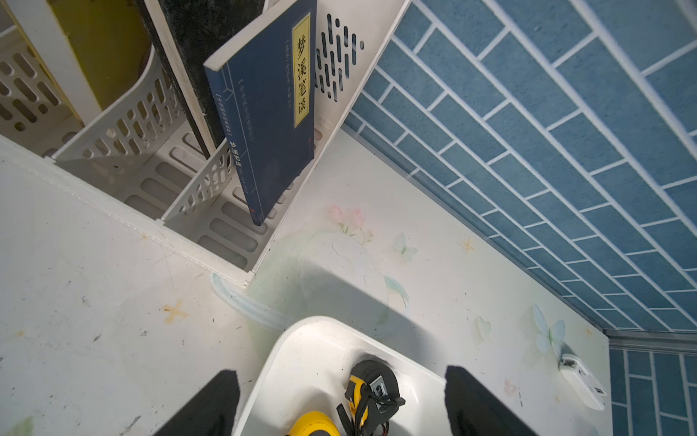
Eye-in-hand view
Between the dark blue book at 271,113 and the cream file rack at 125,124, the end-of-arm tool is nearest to the dark blue book.
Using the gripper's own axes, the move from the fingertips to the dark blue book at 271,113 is 6.1 cm left, 7.9 cm up and 17.3 cm forward.
